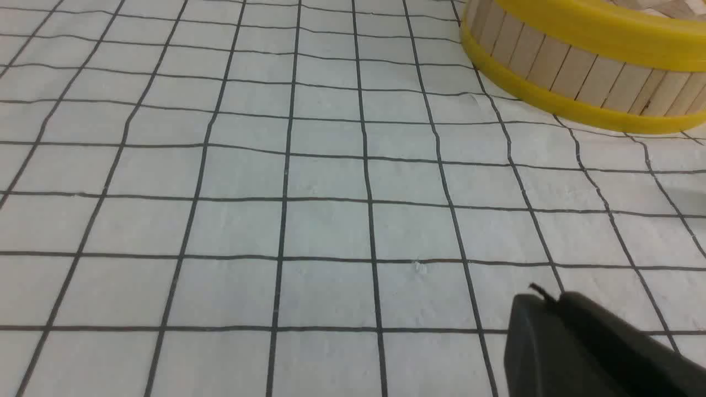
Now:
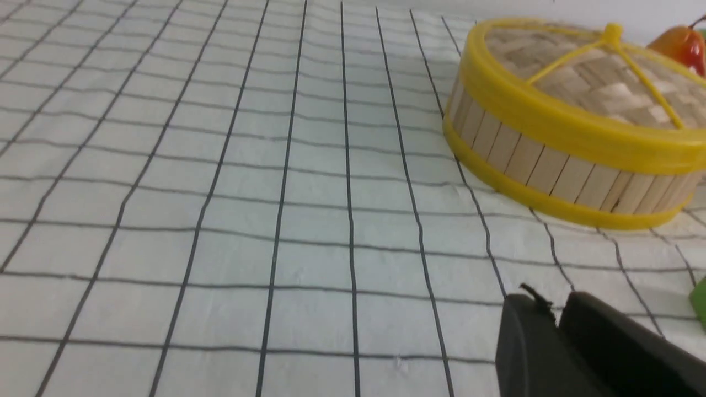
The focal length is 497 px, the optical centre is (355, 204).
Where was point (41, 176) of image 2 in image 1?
[41, 99]
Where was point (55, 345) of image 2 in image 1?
[69, 258]
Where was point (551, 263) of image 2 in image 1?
[576, 168]
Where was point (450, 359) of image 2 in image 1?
[470, 262]
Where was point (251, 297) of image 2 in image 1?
[265, 208]
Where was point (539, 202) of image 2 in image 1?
[564, 108]
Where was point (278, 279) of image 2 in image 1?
[291, 191]
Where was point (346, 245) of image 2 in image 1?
[360, 157]
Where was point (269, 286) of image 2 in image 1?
[282, 198]
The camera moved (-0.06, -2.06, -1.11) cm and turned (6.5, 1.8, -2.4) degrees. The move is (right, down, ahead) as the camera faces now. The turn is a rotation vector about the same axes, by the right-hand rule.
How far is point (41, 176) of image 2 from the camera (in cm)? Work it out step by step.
Match in image 1: (41, 99)
Lens distortion: small
Without the rotation = (41, 99) rotated by (-6.5, -1.8, 2.4) degrees = (28, 142)
Disparity in y = 142 - 176 = -34 px
Pixels from centre = 142 - 204 = -62 px
Depth = (focal length * move down - pixels from centre * move ahead) / disparity = (497 * (-2.06) - (-62) * (-1.11)) / (-34) = (-1023.82 - 68.82) / (-34) = -1092.64 / (-34) = 32.1 cm
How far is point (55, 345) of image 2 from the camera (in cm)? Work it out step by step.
Match in image 1: (69, 258)
Lens distortion: small
Without the rotation = (69, 258) rotated by (-6.5, -1.8, 2.4) degrees = (39, 305)
Disparity in y = 305 - 345 = -40 px
Pixels from centre = 305 - 204 = 101 px
Depth = (focal length * move down - pixels from centre * move ahead) / disparity = (497 * (-2.06) - 101 * (-1.11)) / (-40) = (-1023.82 - (-112.11)) / (-40) = -911.71 / (-40) = 22.8 cm
